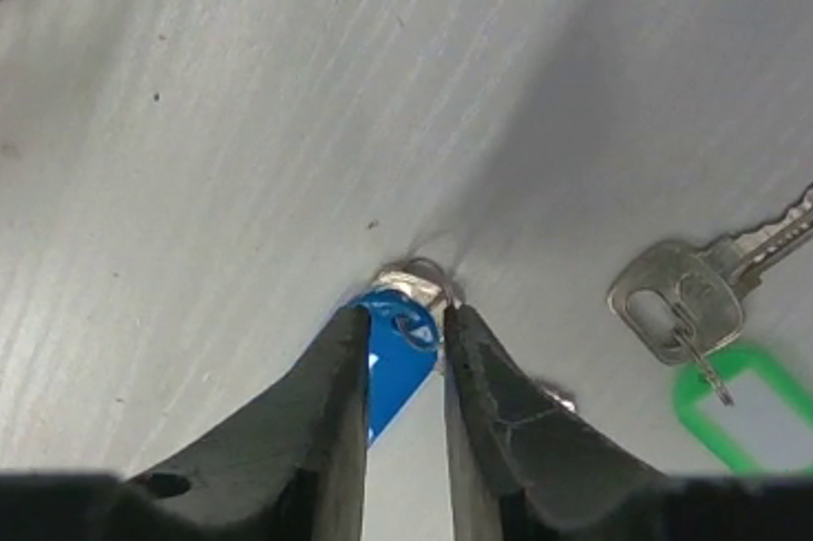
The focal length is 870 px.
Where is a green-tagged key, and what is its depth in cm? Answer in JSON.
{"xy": [774, 429], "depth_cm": 17.2}
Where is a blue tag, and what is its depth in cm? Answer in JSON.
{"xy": [405, 336], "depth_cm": 16.8}
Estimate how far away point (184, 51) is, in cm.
15.0
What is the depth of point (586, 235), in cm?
15.9
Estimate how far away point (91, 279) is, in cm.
17.2
